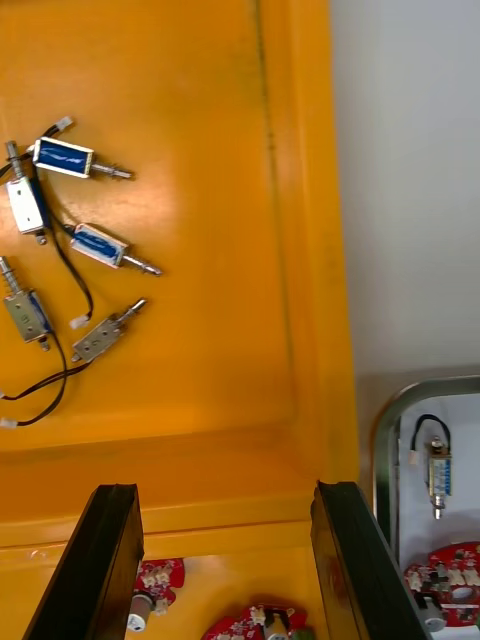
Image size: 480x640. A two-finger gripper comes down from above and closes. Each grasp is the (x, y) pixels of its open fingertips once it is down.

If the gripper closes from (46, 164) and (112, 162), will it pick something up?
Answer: No

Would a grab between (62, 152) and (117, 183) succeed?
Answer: No

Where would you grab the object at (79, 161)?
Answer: [[81, 198], [95, 132]]

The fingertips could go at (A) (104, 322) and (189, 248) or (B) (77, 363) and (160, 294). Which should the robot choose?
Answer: B

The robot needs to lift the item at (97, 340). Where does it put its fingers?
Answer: [[95, 304], [134, 348]]

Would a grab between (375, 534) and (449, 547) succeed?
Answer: No

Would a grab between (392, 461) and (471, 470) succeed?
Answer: Yes

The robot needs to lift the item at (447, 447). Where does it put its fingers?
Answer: [[404, 478], [456, 478]]

